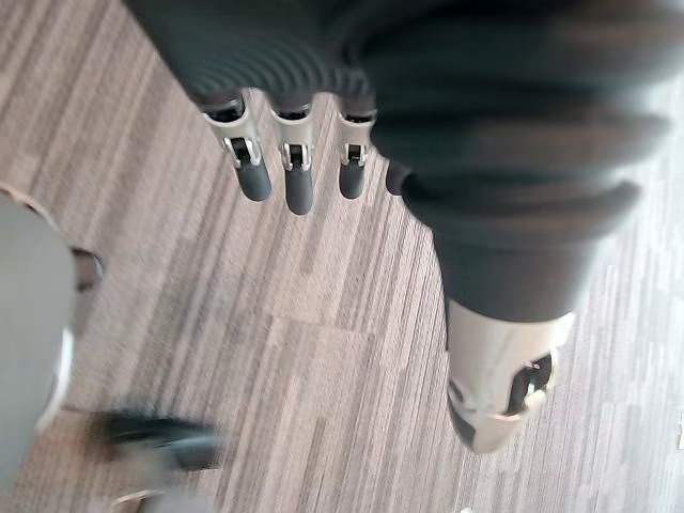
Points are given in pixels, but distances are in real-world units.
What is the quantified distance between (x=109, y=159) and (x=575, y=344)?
137.0cm

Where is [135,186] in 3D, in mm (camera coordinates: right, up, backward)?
(-352, 126, -535)

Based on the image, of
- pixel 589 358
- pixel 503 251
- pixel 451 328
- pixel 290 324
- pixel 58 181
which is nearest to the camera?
pixel 503 251

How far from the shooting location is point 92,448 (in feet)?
1.653

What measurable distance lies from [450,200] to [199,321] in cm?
59.8

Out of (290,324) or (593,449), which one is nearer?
(290,324)

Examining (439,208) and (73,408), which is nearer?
(439,208)

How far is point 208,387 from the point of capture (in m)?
0.580

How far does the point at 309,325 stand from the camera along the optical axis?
0.668 meters

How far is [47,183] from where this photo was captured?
0.484 meters

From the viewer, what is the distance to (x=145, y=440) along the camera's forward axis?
537 millimetres

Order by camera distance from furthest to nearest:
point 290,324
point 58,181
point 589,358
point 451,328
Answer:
point 589,358 → point 290,324 → point 58,181 → point 451,328

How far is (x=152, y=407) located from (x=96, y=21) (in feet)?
2.073

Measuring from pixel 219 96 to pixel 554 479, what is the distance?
1.431m

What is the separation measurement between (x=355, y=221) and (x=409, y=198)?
2.141 feet

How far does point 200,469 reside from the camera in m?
0.578

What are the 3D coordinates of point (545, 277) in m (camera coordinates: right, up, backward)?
(0.037, -0.003, -0.062)

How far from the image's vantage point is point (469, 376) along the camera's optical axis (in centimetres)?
8.8

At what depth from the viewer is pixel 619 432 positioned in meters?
1.290

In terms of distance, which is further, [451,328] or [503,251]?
[451,328]

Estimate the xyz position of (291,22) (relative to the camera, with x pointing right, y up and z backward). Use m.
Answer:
(-0.011, 0.044, -0.060)

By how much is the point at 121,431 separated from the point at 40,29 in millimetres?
634

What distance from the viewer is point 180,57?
0.075m
